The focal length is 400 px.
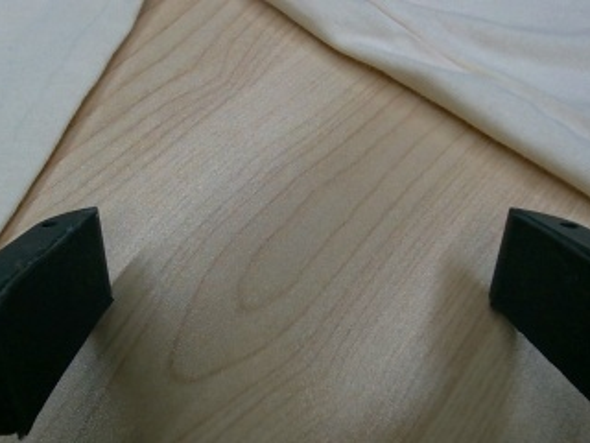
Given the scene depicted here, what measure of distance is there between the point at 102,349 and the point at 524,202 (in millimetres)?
113

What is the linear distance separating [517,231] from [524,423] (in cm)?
4.2

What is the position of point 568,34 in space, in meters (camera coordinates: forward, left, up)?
(0.137, -0.090, 0.061)

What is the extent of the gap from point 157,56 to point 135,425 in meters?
0.11

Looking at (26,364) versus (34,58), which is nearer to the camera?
(26,364)

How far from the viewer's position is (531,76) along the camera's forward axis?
0.13 meters

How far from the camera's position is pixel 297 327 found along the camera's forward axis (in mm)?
94

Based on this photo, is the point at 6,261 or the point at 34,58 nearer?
the point at 6,261

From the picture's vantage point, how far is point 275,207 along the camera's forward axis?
106 mm

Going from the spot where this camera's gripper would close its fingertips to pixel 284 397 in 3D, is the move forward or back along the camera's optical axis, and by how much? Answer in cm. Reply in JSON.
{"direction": "back", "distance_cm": 2.6}

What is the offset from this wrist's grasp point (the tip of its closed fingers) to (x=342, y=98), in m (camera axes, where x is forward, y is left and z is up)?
(0.008, -0.013, 0.044)

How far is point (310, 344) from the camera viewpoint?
9.3 cm

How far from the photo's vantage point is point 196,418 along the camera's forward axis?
0.09 meters

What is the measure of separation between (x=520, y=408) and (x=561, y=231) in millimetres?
42

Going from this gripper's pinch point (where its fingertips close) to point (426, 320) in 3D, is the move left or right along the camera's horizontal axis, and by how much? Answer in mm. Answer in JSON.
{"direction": "right", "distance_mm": 30}

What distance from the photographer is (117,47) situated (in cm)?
12.6

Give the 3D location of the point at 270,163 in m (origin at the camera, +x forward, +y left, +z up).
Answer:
(0.112, 0.007, 0.016)

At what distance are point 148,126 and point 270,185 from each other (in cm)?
4.1

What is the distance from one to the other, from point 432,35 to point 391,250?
0.08 metres

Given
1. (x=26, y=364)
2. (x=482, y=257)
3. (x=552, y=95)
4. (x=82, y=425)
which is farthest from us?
(x=552, y=95)

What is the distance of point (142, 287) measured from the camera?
0.314ft

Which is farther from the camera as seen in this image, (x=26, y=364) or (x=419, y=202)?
(x=419, y=202)

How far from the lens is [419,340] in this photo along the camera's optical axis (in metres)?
0.10

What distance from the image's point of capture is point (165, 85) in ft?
0.40

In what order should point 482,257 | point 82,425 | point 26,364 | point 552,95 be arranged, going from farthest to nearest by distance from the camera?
point 552,95, point 482,257, point 82,425, point 26,364

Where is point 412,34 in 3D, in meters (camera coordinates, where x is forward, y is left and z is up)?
(0.134, -0.038, 0.061)

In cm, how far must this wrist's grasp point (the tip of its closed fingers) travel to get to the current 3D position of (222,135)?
3.9
